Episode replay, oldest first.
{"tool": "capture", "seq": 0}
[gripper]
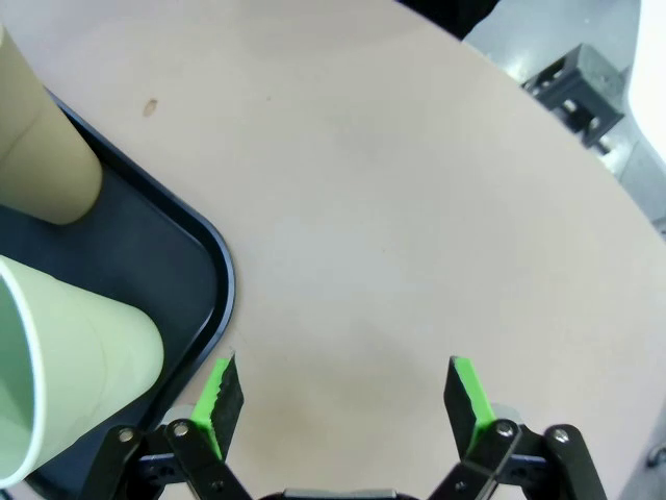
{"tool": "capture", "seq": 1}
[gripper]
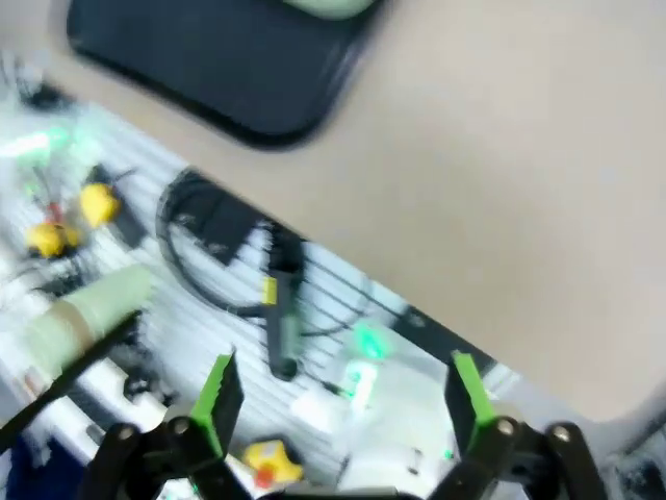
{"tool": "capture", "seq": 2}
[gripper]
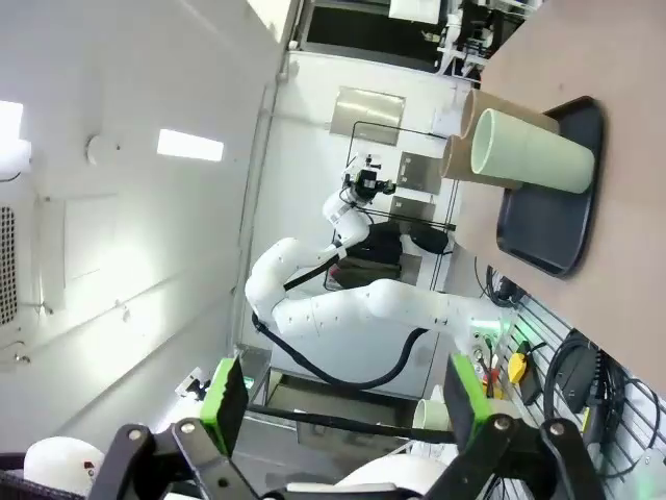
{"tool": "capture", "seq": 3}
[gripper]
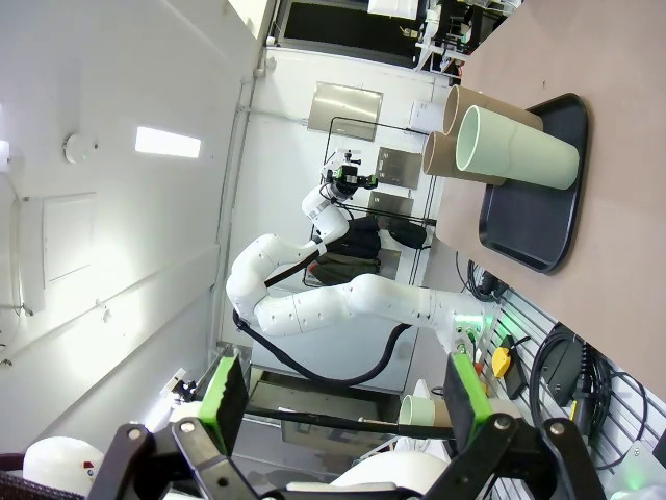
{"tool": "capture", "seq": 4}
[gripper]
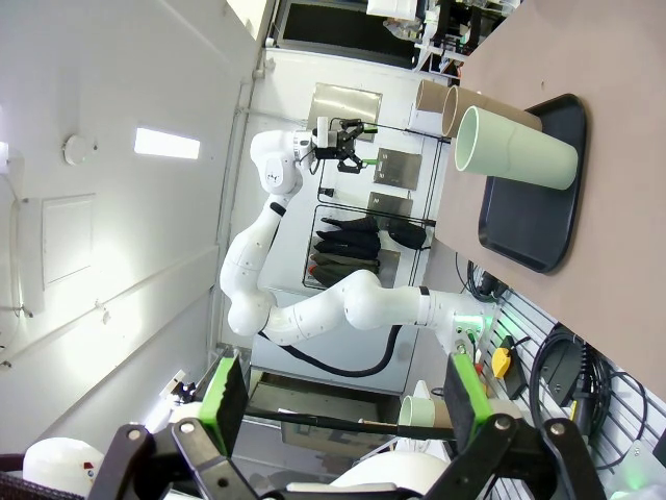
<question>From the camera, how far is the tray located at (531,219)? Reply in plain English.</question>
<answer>Depth: 54.8 cm.</answer>
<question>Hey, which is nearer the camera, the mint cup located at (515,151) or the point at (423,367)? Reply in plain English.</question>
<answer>The mint cup located at (515,151) is closest.</answer>
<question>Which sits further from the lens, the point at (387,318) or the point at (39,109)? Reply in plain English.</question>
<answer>The point at (39,109) lies farther out.</answer>
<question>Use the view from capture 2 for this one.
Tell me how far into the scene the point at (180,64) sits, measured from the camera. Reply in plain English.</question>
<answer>Roughly 228.3 cm from the viewpoint.</answer>
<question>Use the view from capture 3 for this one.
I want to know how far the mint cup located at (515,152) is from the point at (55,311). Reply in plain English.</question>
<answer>215.5 cm or so.</answer>
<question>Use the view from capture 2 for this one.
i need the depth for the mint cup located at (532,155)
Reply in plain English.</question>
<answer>Depth: 40.6 cm.</answer>
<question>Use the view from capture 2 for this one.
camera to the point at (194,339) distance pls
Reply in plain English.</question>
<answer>357.7 cm from the camera.</answer>
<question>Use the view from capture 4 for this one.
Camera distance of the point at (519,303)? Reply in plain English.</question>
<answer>It's 81.0 cm away.</answer>
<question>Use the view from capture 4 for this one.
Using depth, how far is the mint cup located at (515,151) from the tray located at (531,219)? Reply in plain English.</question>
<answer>roughly 17.6 cm</answer>
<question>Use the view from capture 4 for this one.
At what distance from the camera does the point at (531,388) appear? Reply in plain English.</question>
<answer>It's about 66.1 cm away.</answer>
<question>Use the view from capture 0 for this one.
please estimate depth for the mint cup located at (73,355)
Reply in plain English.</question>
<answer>10.7 cm.</answer>
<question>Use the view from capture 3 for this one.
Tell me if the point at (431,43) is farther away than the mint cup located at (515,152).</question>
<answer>Yep</answer>
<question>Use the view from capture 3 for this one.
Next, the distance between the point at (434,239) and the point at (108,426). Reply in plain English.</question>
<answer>roughly 380.4 cm</answer>
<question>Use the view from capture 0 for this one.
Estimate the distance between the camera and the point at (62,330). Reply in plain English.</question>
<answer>About 10.3 cm.</answer>
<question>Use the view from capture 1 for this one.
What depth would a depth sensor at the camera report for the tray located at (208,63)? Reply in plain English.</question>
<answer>Close to 28.4 cm.</answer>
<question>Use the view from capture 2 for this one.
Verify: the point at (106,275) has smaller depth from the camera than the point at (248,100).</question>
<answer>Yep</answer>
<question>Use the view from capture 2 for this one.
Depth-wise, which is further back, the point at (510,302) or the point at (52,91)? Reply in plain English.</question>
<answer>It would be the point at (52,91).</answer>
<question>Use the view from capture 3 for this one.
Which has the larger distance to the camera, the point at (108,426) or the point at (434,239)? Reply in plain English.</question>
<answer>The point at (434,239) is deeper.</answer>
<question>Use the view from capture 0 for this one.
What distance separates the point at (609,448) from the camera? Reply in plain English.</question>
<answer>That's 26.9 cm.</answer>
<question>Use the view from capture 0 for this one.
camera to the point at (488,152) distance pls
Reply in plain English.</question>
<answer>Its depth is about 29.6 cm.</answer>
